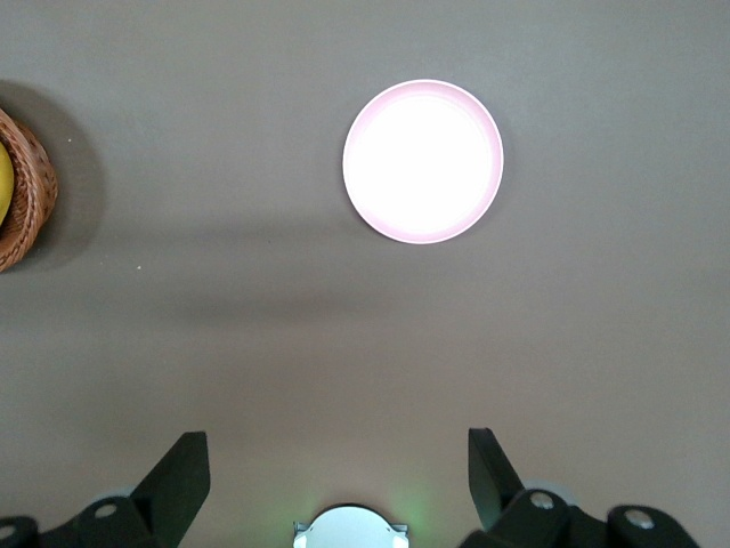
The pink plate is roughly 19.6 centimetres across.
Measured from the camera, the pink plate is 55.4 centimetres away.
